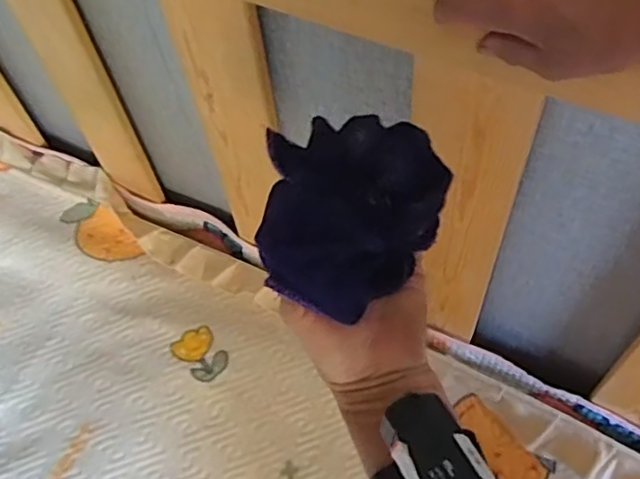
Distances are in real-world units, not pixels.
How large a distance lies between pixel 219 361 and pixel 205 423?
7.8 cm

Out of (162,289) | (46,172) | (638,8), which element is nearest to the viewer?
(638,8)

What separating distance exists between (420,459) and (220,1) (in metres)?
0.385

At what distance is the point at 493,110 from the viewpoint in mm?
443

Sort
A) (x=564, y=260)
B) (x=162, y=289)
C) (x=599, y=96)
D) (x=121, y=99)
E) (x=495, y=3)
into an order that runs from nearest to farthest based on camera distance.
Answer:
(x=495, y=3), (x=599, y=96), (x=564, y=260), (x=121, y=99), (x=162, y=289)

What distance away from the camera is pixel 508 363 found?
0.748m

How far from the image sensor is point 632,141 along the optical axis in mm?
439

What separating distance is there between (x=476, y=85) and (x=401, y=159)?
13.5 cm

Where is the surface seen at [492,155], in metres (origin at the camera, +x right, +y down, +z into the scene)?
(0.138, -0.067, 0.483)

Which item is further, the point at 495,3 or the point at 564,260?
the point at 564,260

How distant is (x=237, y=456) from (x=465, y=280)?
0.360m

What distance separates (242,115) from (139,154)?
279 millimetres

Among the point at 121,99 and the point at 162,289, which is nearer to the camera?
the point at 121,99

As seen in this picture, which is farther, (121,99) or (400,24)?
(121,99)

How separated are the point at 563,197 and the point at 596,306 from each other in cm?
17.0

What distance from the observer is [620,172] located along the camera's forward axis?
467 mm

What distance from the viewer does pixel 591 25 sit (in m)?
0.303

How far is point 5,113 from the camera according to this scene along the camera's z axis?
0.968m

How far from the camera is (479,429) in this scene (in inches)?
30.87

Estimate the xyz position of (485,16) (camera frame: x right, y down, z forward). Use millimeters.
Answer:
(92, -124, 332)

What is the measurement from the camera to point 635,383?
2.025 ft

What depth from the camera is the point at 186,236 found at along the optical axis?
893mm

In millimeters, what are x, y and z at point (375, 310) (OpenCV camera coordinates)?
(32, 40, 348)
